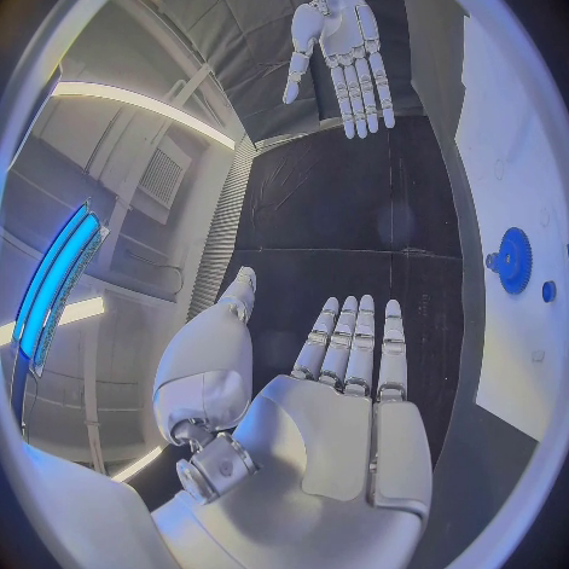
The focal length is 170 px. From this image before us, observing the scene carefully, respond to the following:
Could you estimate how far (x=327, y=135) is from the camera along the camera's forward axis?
36.56 inches

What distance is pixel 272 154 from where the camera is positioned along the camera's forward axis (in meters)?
1.15

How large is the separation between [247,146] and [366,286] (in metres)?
1.50

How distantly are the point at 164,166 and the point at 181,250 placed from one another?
796mm

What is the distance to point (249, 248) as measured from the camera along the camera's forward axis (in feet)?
3.41

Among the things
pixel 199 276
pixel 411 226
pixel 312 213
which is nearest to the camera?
pixel 411 226

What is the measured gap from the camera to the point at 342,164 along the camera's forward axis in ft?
2.74

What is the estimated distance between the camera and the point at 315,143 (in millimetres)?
964

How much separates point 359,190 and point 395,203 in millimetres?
198

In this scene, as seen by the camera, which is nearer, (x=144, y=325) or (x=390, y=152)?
(x=390, y=152)

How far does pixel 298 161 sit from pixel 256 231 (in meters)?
0.49

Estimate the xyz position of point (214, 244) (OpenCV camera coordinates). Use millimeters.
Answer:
(-571, -261, 1249)

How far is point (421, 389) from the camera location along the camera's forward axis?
19.20 inches

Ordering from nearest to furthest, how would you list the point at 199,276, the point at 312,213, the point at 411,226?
the point at 411,226 → the point at 312,213 → the point at 199,276

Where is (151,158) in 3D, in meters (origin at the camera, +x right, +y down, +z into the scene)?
(-1.367, -1.032, 1.164)

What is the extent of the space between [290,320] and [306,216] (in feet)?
1.52

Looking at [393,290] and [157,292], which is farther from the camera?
[157,292]

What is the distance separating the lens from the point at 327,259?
0.78 metres

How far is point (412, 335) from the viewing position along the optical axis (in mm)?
554

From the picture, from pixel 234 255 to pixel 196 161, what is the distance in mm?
1402

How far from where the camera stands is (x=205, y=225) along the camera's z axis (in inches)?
54.35

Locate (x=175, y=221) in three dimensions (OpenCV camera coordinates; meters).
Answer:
(-1.192, -0.551, 1.516)

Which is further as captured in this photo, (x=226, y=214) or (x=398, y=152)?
(x=226, y=214)
